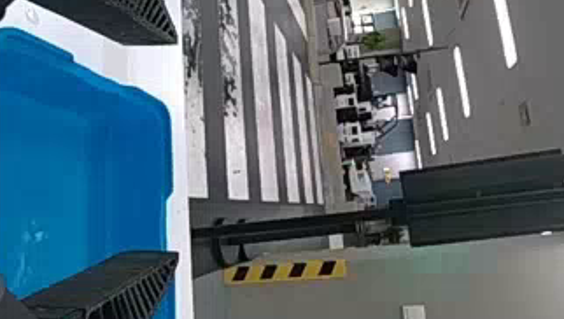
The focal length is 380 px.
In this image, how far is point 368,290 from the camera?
2294mm

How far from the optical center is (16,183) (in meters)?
0.38

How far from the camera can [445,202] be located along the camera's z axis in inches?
60.83

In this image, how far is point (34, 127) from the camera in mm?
400

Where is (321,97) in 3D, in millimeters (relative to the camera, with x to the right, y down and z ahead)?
(726, -1133, 6843)

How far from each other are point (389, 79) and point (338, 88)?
0.95 m

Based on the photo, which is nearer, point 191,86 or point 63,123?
point 63,123

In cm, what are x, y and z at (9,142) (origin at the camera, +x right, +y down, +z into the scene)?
(-25.2, -1.6, 37.2)

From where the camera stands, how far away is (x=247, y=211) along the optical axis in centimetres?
309.0

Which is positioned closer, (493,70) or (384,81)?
(493,70)

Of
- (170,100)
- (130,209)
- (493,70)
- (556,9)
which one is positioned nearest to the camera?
(130,209)

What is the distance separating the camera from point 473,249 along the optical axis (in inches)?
85.69

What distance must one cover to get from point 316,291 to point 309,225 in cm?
93.9

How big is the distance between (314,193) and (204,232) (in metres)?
3.97

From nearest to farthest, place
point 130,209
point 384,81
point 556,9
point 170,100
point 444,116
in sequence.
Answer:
point 130,209 → point 170,100 → point 556,9 → point 444,116 → point 384,81

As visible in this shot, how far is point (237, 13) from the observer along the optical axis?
11.037 feet

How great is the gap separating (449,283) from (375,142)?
4.88m

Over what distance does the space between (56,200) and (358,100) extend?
6.84 metres

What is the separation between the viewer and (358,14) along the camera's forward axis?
6.59 meters

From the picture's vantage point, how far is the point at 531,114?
11.469 ft

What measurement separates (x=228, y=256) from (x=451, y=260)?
4.620 ft

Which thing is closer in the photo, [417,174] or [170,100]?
[170,100]

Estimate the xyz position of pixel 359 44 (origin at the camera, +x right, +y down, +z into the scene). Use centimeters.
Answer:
(138.8, -203.8, 658.0)
